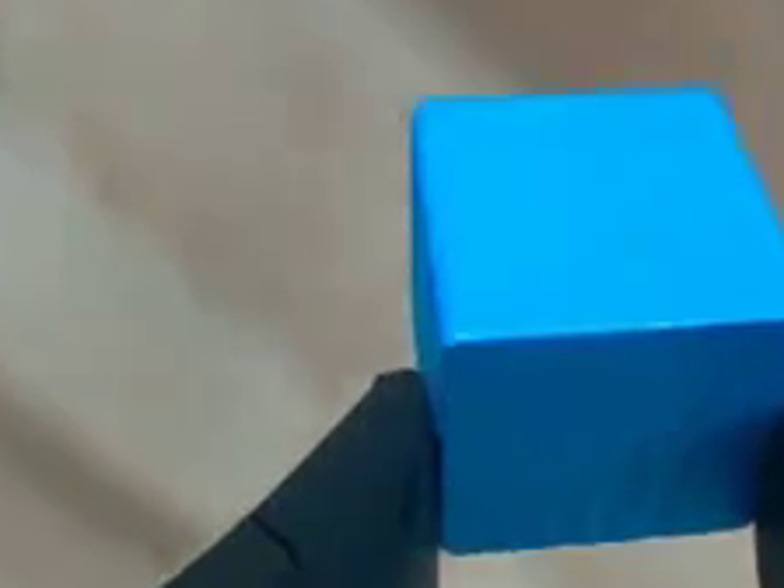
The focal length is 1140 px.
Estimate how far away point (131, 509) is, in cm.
18.8
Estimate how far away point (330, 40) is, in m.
0.147
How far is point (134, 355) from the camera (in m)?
0.173
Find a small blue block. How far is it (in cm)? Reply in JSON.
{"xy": [596, 306], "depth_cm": 8.4}
